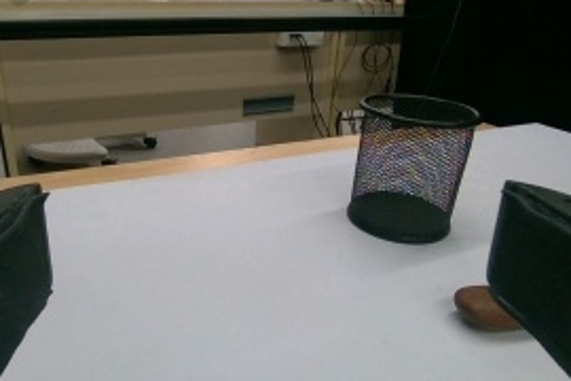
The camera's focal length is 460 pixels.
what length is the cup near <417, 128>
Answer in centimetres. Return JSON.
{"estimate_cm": 12.3}
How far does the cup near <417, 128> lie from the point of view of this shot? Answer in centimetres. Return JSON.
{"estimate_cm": 32.1}
